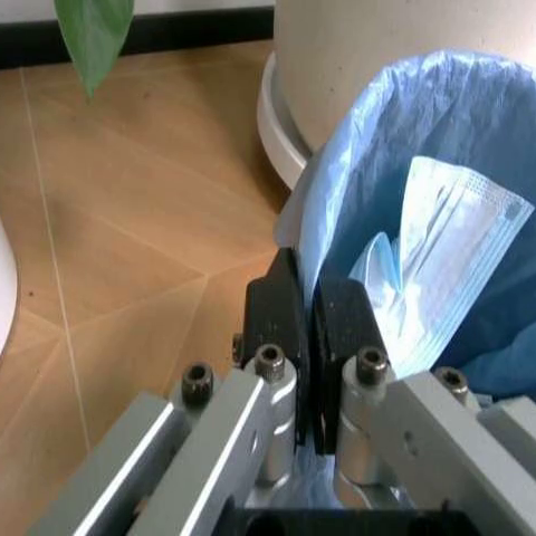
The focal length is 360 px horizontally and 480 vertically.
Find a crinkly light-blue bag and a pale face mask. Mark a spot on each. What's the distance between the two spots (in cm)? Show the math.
Crinkly light-blue bag: at (485, 114), depth ≈ 18.4 cm
Pale face mask: at (424, 279), depth ≈ 21.6 cm
Offset in the image plane ≈ 6.7 cm
Depth offset = 21.6 − 18.4 = 3.2 cm
Straight-line distance = √(offset in the image plane² + depth offset²) = √(6.7² + 3.2²) = 7.4 cm
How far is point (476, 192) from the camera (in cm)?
20.7
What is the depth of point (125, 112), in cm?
67.5
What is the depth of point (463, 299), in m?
0.22
